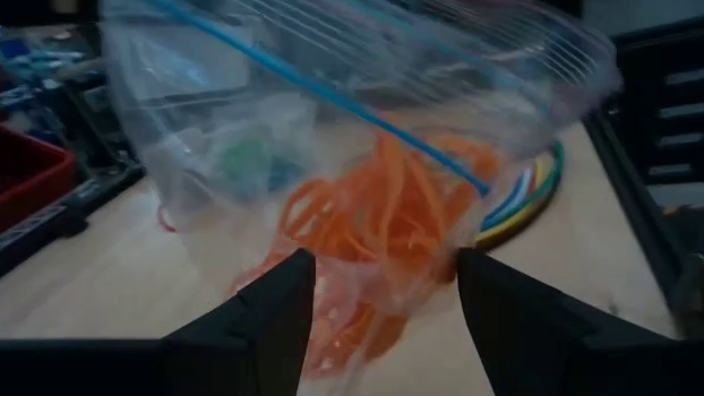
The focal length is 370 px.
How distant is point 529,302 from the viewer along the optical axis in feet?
0.236

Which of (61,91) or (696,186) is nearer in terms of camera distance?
(696,186)

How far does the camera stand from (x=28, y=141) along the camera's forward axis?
1.200 metres

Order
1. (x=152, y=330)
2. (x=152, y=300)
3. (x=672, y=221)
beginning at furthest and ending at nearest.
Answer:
(x=152, y=300), (x=152, y=330), (x=672, y=221)

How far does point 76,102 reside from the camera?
10.968 ft

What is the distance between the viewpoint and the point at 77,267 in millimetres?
455

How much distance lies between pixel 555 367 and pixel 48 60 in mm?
4311

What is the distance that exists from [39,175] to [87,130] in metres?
2.908

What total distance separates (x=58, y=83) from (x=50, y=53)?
265mm

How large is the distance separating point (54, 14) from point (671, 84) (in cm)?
61.7

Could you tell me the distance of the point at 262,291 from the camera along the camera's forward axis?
0.077 m

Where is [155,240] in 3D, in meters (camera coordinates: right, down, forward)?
(-0.243, 0.052, 0.452)

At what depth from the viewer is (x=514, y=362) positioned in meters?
0.076

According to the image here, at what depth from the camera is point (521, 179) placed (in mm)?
317

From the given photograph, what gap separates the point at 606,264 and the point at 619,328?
0.200m

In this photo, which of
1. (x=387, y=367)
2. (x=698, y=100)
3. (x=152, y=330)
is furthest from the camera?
(x=698, y=100)

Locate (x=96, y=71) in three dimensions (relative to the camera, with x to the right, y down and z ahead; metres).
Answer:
(-2.233, -1.104, 3.211)

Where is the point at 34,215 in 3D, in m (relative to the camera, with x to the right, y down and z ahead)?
(-0.994, 0.055, 1.146)

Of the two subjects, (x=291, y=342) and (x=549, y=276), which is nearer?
(x=291, y=342)

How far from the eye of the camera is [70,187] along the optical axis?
1233 millimetres

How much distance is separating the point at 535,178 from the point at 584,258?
0.098m

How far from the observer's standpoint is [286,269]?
90 mm

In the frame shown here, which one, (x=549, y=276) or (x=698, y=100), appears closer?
(x=549, y=276)
